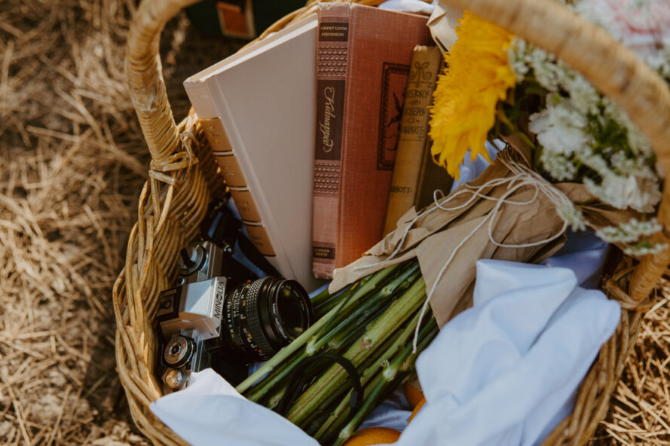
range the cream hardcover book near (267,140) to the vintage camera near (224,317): 14.6 cm
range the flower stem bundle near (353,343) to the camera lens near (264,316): 7.0 cm
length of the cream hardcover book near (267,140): 18.9 cm
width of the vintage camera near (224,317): 11.5 cm
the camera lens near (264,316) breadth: 6.9 cm
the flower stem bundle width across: 8.9 cm
